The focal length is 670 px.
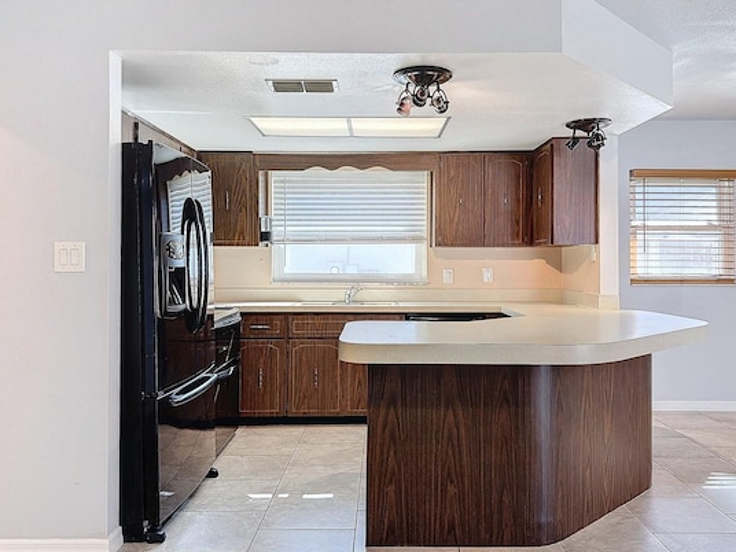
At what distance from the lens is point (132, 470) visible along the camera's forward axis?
281cm

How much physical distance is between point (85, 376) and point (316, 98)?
1.73 metres

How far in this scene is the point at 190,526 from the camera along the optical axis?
2992 mm

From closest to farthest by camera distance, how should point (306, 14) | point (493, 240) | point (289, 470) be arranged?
point (306, 14) < point (289, 470) < point (493, 240)

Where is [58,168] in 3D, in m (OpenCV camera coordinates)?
(-1.23, -0.43, 2.66)

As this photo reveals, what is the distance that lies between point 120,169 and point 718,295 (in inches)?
180

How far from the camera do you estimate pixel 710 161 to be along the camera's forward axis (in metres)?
5.22

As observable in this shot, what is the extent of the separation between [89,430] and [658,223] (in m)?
4.41

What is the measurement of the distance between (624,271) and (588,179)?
1.06 meters

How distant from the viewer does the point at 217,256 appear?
17.8 feet

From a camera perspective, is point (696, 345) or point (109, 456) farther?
point (696, 345)

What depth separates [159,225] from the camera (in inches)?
110

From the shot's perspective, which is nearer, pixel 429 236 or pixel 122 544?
pixel 122 544

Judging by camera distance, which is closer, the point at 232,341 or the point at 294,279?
the point at 232,341

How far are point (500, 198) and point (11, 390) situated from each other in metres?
3.59

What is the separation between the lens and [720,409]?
5268 millimetres

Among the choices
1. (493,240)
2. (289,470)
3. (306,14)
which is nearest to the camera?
(306,14)

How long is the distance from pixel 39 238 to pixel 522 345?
1.95 meters

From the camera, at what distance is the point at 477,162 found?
16.7 ft

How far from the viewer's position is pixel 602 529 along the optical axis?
2942 millimetres

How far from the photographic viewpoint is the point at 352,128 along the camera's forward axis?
169 inches

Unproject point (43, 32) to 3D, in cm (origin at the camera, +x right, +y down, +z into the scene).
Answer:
(-130, -98, 267)

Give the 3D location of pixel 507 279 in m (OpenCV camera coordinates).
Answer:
(1.14, 0.03, 5.43)
